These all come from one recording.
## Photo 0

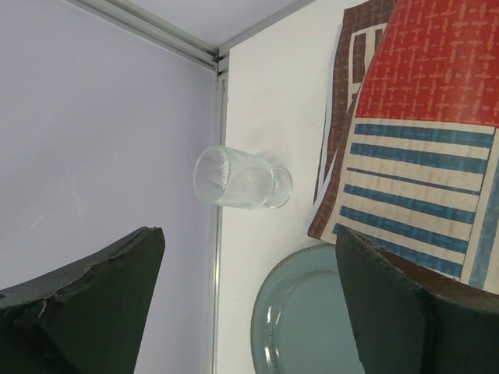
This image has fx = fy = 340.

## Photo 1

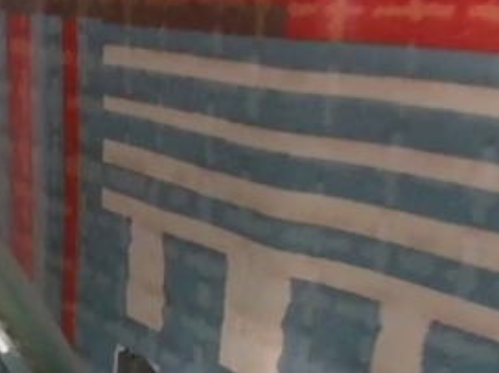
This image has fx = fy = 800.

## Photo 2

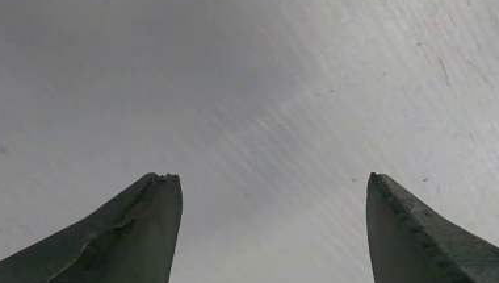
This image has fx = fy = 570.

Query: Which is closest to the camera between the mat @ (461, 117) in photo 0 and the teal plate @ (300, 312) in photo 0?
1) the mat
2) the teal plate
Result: 1) the mat
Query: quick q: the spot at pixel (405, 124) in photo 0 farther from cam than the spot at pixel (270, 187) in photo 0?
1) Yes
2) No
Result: 2) No
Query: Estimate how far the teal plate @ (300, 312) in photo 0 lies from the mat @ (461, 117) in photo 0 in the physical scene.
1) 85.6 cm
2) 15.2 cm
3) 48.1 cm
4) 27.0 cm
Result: 4) 27.0 cm
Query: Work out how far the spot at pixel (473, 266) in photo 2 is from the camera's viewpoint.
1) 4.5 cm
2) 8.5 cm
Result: 2) 8.5 cm
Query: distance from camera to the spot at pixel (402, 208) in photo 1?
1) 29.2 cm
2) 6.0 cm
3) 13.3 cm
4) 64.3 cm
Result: 3) 13.3 cm
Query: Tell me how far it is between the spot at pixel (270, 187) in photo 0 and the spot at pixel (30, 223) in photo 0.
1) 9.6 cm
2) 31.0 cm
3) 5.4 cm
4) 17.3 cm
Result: 2) 31.0 cm
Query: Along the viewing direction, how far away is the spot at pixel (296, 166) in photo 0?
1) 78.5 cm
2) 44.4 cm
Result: 2) 44.4 cm
